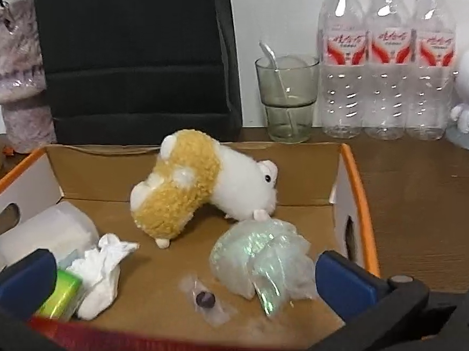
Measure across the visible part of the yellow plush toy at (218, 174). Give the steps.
Real span ≈ 13.6 cm
Opposite edges: (130, 201), (268, 160)
Span in pixels = √((268 - 130)² + (201 - 160)²) = 144 px
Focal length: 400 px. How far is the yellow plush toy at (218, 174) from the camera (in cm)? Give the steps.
Distance from the camera = focal length × real span / span in pixels = 400 × 13.6 / 144 = 37.8 cm
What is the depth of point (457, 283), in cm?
26.9
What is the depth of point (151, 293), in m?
0.322
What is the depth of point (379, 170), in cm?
44.4
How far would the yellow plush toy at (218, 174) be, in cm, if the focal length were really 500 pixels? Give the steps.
Distance from the camera = focal length × real span / span in pixels = 500 × 13.6 / 144 = 47.2 cm
